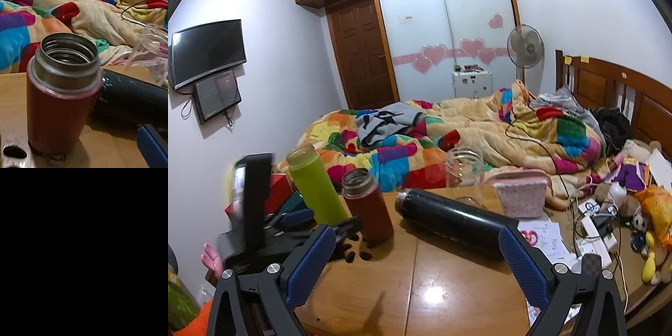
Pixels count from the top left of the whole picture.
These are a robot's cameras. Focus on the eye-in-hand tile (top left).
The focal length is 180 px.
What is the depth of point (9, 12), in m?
0.508
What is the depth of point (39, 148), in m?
0.183
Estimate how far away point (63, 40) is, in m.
0.140
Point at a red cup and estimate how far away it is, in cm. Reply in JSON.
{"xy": [60, 97], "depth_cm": 12.5}
